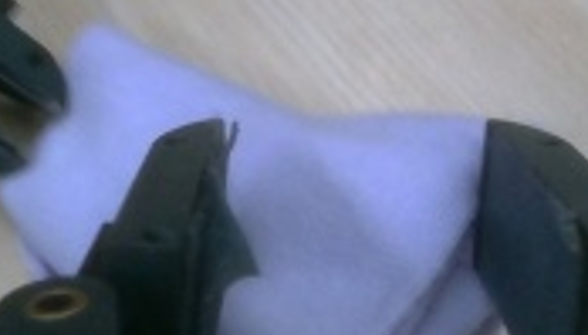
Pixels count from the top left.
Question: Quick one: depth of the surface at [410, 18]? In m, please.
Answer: 0.153 m

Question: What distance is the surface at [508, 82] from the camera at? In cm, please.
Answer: 14.5 cm

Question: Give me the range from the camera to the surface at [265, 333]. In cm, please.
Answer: 9.0 cm

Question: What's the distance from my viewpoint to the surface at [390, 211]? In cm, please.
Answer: 9.0 cm

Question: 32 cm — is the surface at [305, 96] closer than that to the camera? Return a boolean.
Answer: true

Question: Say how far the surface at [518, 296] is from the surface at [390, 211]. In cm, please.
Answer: 1.8 cm

